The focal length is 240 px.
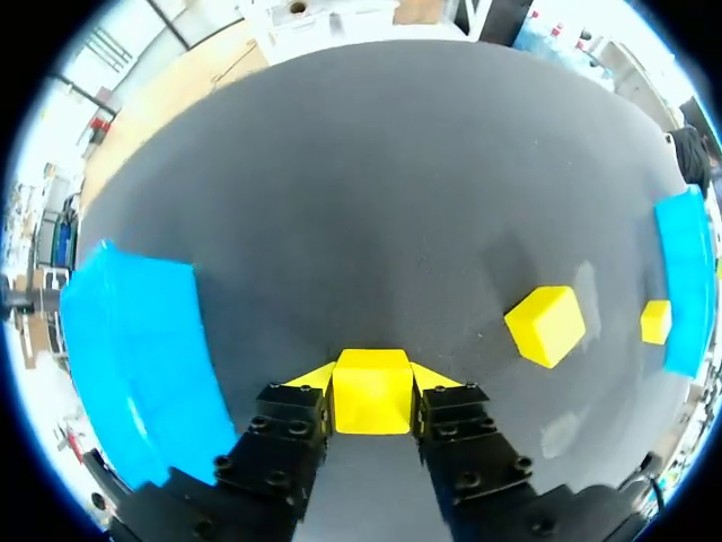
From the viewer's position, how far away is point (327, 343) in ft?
0.394

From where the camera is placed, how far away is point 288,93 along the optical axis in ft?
0.420

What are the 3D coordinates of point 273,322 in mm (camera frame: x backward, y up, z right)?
(-121, -25, -54)

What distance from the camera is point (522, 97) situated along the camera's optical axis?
0.402ft

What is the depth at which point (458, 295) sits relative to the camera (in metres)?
0.119

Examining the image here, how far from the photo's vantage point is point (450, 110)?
0.405ft

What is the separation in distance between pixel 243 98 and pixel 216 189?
0.277ft

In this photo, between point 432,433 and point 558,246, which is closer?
point 432,433

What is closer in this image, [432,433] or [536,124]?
[432,433]

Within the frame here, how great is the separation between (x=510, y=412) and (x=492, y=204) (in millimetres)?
129

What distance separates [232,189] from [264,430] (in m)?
0.136

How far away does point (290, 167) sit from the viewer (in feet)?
0.409

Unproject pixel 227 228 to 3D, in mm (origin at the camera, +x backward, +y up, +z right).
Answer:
(-124, 29, -89)

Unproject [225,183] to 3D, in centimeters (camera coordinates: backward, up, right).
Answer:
(-12.6, 6.1, -9.7)

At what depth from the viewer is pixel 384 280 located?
120 mm

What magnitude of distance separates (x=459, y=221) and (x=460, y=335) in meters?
0.061

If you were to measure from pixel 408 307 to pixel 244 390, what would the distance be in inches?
4.42

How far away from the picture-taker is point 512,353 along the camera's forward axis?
0.381ft

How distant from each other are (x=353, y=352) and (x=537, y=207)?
0.454 ft

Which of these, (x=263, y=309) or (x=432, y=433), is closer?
(x=432, y=433)

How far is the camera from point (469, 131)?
0.122 metres
